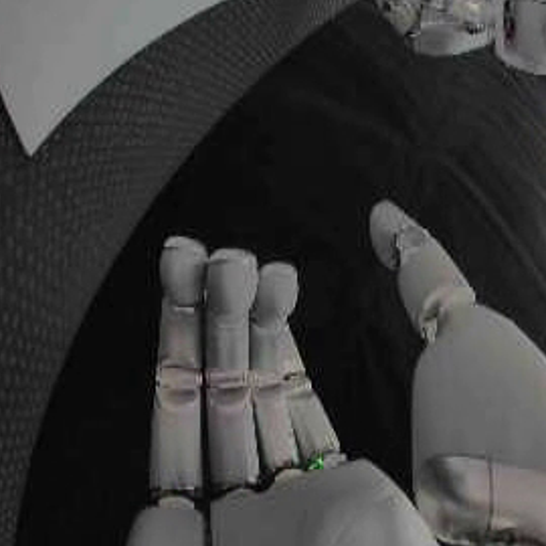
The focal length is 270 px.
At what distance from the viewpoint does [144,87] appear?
0.191m

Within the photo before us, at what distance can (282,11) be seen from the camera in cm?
29.2

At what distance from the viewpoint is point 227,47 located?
0.255m

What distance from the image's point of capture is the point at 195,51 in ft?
0.714

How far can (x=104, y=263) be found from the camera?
0.256 m

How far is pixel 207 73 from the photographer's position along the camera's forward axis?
0.840 feet

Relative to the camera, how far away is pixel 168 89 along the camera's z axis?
220 mm

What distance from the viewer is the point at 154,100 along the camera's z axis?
0.691 ft
